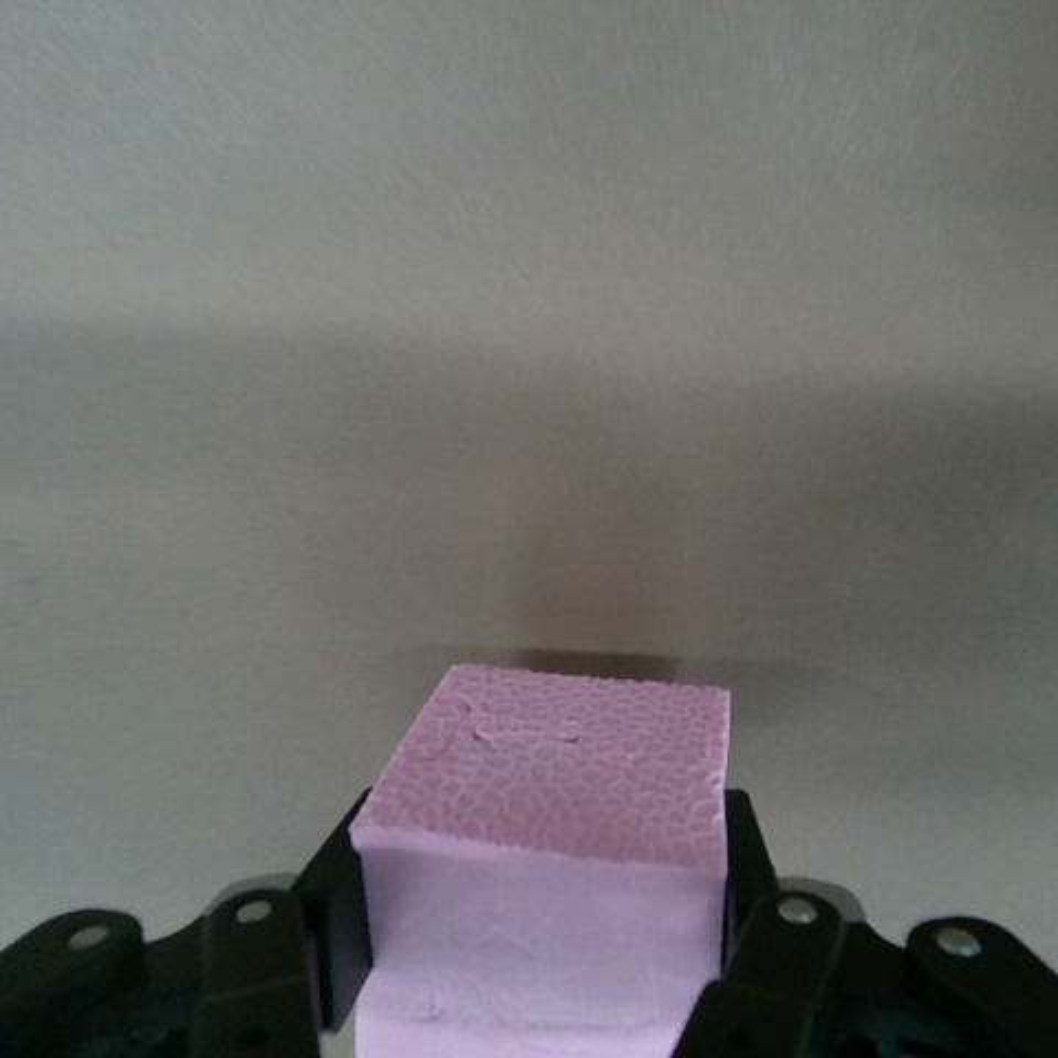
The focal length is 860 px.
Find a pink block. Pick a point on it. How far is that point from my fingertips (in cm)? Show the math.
Where the fingertips would meet: pixel (552, 861), depth ≈ 16.4 cm
Pink block: pixel (538, 832), depth ≈ 13.5 cm
Forward = object depth − fingertip depth = 13.5 − 16.4 = -2.9 cm
Right of the fingertips ≈ 0.0 cm
Down from the fingertips ≈ -1.6 cm
Total distance = √(forward² + right² + down²) = √((-2.9)² + 0.0² + (-1.6)²) = 3.3 cm
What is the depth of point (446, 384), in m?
0.182
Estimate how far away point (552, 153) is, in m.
0.167
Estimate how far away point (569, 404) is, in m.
0.184
